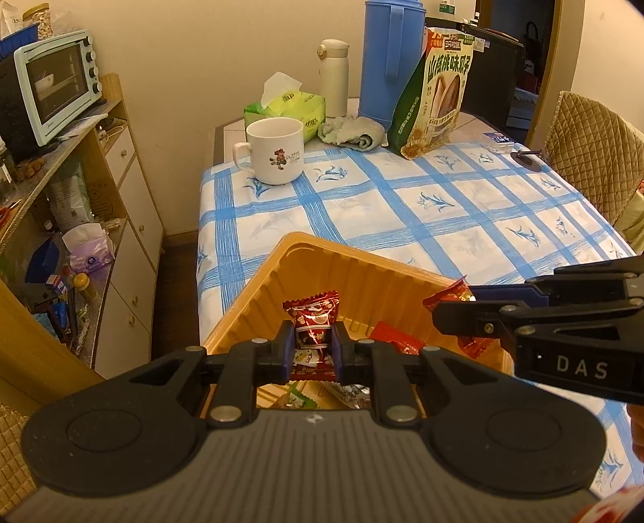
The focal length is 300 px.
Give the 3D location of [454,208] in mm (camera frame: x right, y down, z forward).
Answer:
(210, -69, 412)

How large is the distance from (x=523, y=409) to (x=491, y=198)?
18.81 inches

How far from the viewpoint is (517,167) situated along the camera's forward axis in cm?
53.3

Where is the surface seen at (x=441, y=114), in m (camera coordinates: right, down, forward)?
(0.243, -0.267, 0.492)

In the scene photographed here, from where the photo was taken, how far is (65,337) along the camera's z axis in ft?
1.575

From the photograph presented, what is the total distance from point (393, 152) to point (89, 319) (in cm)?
80.0

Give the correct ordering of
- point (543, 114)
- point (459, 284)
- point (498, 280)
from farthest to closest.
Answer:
point (543, 114) > point (498, 280) > point (459, 284)

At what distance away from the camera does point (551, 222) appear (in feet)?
1.317

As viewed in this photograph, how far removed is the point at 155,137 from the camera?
3.409ft

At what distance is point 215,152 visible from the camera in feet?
1.757

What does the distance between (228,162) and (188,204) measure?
2.963 ft

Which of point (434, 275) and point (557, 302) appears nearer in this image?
point (557, 302)

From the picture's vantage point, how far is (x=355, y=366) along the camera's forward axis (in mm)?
93

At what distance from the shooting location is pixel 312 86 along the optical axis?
3.487ft

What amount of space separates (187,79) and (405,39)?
84.2cm

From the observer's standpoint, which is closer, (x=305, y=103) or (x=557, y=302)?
(x=557, y=302)

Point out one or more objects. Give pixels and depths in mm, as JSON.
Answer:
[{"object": "yellow tray", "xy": [322, 261], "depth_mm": 264}, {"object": "table", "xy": [462, 217], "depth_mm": 397}]

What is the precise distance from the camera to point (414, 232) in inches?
14.58
